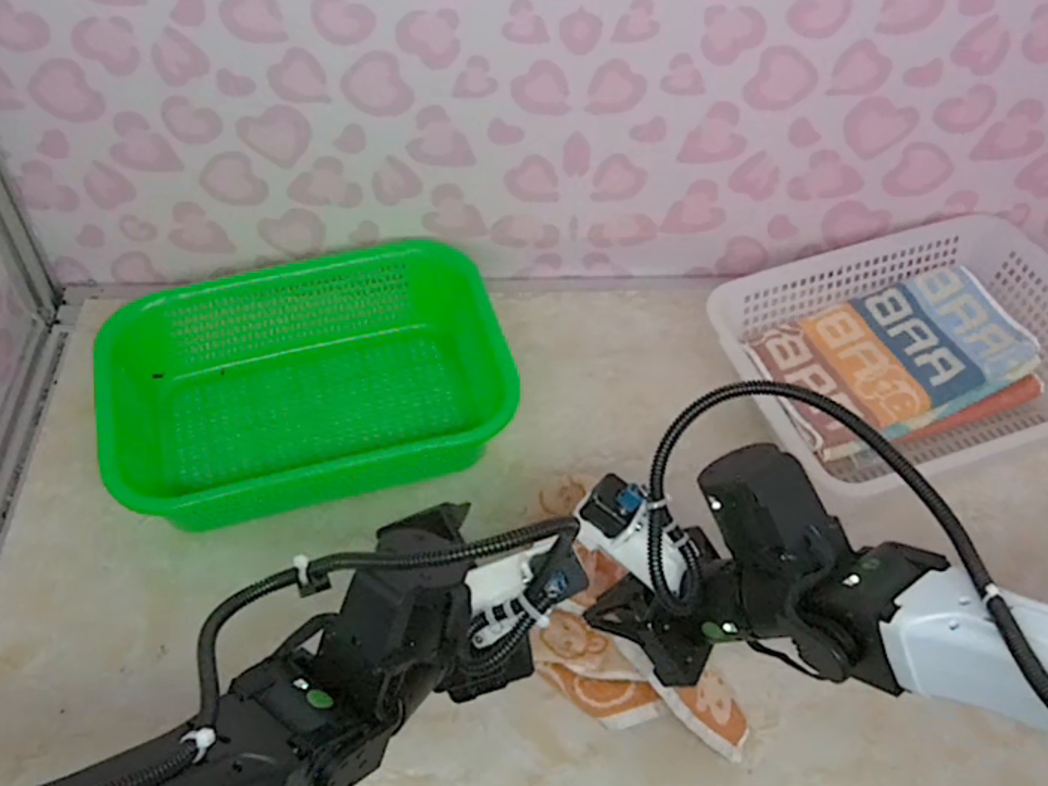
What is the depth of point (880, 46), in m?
1.050
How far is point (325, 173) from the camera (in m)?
1.151
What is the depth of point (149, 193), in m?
1.168
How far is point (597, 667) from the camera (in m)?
0.928
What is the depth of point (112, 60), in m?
1.052
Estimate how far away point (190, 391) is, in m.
1.139
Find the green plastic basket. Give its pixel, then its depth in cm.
(221, 400), 113.6 cm
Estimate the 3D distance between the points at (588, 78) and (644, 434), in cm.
35.0
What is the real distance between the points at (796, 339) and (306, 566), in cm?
60.6
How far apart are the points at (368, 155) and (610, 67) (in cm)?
26.0
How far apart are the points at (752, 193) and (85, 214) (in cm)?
70.9
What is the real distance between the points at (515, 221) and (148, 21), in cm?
41.4
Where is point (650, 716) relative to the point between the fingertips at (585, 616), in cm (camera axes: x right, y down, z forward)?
5.5, 8.8, 3.7
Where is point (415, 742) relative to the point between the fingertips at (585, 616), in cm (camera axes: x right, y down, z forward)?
-13.6, 11.2, 4.8
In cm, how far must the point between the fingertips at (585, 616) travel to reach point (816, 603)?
24.5
